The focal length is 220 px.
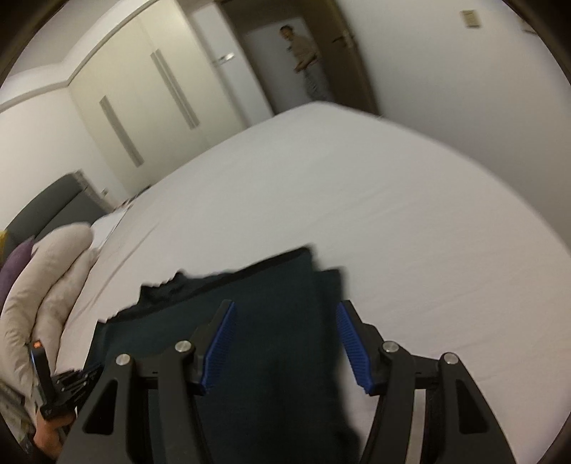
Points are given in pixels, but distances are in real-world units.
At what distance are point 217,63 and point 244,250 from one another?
2.260 meters

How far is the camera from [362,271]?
20.2 cm

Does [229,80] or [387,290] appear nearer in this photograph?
[387,290]

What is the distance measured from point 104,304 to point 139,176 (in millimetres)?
2042

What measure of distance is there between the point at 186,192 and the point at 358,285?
27.86 inches

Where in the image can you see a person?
(306, 60)

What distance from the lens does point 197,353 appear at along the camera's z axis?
69 millimetres

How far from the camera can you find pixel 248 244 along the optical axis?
31.2cm

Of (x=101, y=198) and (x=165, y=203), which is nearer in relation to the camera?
(x=165, y=203)

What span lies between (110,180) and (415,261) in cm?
264.0

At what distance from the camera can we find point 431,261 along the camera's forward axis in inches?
6.87

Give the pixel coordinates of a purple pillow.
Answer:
[14,268]

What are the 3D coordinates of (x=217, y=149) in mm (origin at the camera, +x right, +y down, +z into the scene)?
(-379, -536, 1092)

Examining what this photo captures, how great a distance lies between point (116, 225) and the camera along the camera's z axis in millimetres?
1073

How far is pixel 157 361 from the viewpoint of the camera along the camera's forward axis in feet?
0.210

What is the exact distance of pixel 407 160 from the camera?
11.94 inches

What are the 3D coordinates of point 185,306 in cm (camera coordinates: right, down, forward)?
(-13.6, 8.1, 26.6)

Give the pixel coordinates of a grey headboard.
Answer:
(46, 207)

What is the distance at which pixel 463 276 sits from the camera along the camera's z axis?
14.8 cm

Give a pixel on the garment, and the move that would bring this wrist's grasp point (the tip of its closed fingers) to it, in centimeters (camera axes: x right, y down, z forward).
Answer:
(271, 296), offset (-1.6, 1.3, 8.2)

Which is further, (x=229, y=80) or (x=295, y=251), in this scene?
(x=229, y=80)
